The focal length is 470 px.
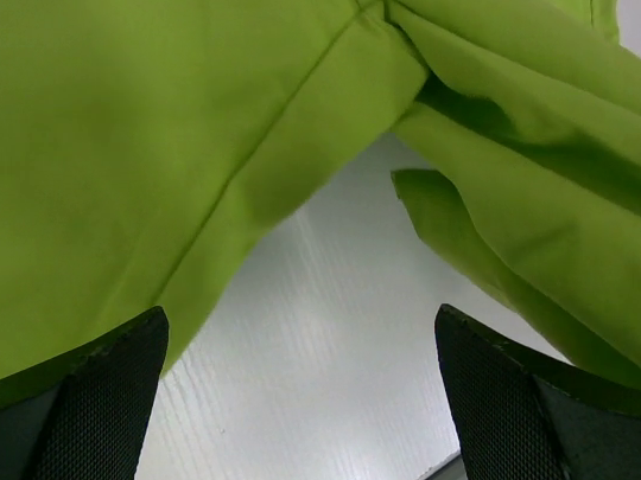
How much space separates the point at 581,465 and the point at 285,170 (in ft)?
0.54

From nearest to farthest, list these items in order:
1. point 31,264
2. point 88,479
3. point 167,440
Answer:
point 88,479
point 31,264
point 167,440

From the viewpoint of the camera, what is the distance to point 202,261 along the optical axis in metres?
0.20

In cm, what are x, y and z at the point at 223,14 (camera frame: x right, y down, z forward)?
(-4.2, -9.6, 20.2)

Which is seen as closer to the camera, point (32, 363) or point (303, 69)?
point (32, 363)

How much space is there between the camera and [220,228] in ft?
0.66

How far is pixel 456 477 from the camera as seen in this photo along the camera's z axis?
29.8 centimetres

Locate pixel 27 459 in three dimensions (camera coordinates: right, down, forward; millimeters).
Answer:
(-48, 36, 73)

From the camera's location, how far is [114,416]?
107 mm

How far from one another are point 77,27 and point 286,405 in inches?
7.55

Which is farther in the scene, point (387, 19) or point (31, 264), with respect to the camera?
point (387, 19)

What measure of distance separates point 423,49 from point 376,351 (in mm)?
155

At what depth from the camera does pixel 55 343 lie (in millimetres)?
178

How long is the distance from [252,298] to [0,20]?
14.6cm

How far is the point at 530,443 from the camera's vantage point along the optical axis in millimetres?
88

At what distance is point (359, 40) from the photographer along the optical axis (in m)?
0.21

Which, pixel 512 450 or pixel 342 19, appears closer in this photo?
pixel 512 450

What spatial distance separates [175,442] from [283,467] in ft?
0.20

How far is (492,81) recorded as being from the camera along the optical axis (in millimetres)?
189

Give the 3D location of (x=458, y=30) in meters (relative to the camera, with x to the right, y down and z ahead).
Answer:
(0.056, -0.086, 0.198)

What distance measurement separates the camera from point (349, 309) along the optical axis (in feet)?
0.82

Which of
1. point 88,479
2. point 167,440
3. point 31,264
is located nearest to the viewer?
point 88,479

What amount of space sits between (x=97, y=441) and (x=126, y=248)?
0.10m
